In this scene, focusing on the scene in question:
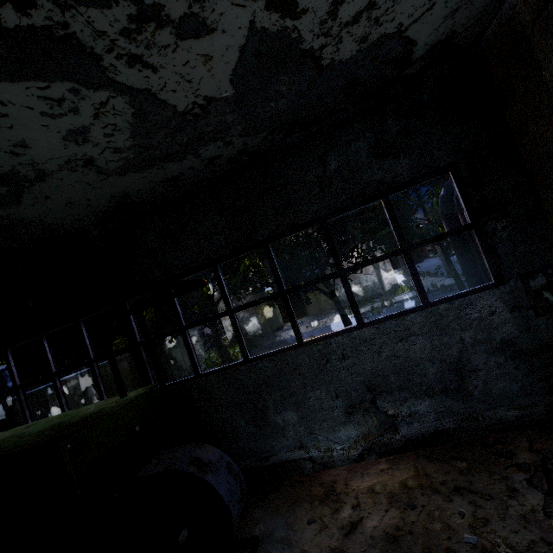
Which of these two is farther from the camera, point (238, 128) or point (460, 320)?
point (460, 320)

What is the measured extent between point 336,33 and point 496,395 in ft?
21.6

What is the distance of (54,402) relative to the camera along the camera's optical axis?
12930mm

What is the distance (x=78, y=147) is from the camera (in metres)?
4.07

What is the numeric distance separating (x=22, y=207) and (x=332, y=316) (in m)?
23.7

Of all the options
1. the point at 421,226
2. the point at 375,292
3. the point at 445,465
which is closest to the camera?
the point at 445,465

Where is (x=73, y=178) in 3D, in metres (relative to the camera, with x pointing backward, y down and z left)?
(-4.71, -1.67, 3.47)

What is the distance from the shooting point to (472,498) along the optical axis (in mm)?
4156

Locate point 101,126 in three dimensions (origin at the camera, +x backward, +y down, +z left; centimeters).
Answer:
(-385, -209, 244)

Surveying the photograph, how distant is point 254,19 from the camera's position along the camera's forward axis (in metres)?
3.13

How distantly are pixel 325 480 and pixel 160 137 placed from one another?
23.2 feet

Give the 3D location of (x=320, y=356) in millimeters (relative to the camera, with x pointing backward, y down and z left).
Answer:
(-5848, 1690, -941)

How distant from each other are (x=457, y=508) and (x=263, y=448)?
12.0ft

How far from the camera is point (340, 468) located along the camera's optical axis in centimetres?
576

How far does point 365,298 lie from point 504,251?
22.9 m

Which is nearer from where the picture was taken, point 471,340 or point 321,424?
point 471,340

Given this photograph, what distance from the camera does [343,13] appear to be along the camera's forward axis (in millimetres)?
3453

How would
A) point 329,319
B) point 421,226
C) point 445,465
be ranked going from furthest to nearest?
point 329,319 > point 421,226 > point 445,465

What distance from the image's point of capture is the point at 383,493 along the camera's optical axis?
15.7 feet

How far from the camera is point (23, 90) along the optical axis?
3002 mm

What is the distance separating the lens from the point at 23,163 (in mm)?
4012

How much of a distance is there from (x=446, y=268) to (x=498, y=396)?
2309 centimetres

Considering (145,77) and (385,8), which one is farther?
(385,8)
